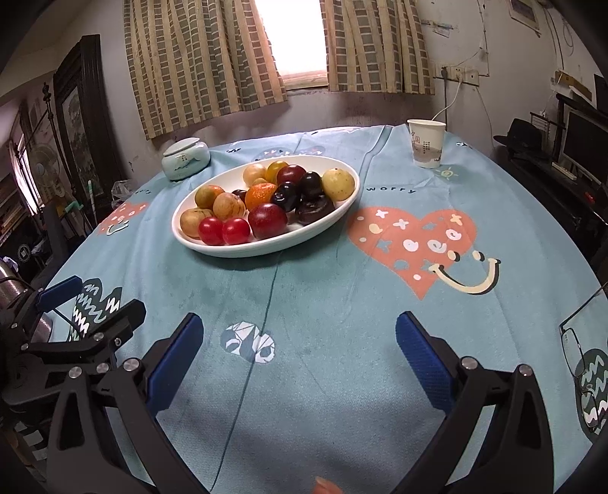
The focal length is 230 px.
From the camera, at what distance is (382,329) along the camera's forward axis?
0.518 ft

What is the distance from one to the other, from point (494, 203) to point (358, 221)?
0.203 m

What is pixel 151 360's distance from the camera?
6.6cm

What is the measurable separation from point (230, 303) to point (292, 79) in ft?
3.599

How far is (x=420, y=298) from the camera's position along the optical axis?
17.1 cm

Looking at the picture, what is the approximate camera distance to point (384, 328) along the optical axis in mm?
158

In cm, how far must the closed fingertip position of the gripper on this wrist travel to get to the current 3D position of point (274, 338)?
5.6

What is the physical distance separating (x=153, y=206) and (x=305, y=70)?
3.118ft

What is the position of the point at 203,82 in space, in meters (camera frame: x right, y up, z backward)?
(-0.457, 0.777, -0.825)

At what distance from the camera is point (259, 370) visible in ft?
0.489

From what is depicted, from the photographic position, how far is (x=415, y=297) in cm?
17.3

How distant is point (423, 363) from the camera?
0.255 feet

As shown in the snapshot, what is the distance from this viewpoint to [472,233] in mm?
210

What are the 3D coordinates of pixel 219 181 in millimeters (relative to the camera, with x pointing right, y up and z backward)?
(-141, 115, -374)

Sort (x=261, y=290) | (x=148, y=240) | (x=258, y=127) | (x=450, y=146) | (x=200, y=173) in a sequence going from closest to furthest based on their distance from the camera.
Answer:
(x=261, y=290) < (x=148, y=240) < (x=450, y=146) < (x=200, y=173) < (x=258, y=127)

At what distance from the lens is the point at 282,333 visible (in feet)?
0.563

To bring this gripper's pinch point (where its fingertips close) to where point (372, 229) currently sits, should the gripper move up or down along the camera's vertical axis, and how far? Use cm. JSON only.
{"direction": "up", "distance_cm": 5.7}

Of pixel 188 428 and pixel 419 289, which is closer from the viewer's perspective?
pixel 188 428

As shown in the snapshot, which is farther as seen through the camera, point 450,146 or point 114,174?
point 114,174

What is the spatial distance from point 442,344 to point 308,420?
0.095 metres

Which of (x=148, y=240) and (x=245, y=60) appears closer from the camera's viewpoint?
(x=148, y=240)

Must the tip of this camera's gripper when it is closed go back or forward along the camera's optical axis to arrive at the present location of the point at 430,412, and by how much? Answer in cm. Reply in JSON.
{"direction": "back", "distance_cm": 2.9}

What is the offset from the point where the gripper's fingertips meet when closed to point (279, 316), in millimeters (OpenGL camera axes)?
(-18, -19, -54)

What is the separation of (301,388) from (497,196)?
0.345 meters

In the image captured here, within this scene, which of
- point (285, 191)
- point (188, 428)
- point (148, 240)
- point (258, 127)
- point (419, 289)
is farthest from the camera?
point (258, 127)

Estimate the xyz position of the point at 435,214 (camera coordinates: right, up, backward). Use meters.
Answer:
(0.163, 0.041, -0.249)

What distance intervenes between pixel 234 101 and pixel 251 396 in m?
1.057
